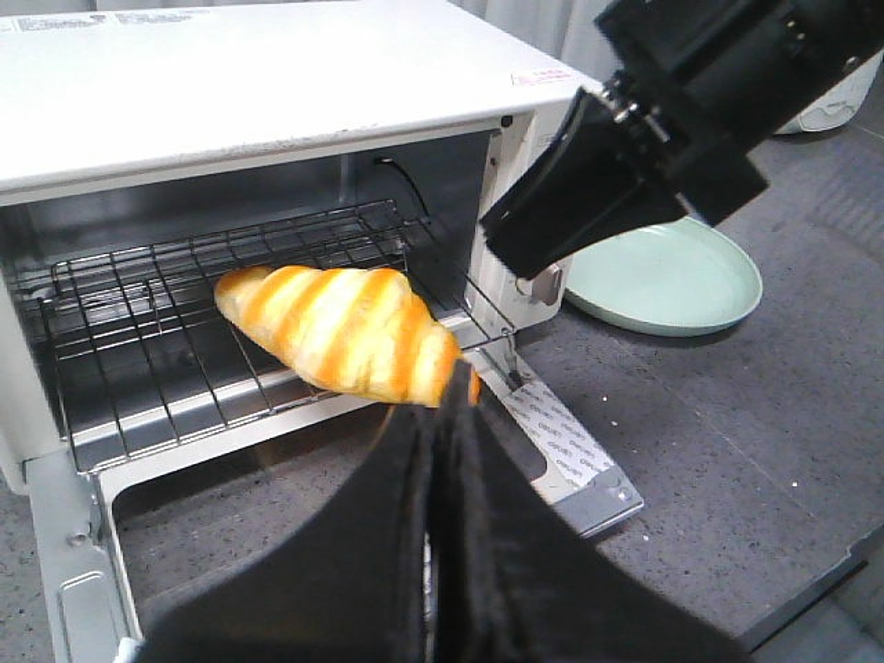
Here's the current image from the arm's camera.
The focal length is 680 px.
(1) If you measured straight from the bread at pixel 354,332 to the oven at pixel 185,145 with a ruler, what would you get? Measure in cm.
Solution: 11.8 cm
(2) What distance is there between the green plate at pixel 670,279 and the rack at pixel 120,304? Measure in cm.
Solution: 45.2 cm
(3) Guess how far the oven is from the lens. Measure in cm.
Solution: 29.3 cm
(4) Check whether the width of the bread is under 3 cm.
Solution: no
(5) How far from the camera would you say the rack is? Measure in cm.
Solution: 48.7 cm
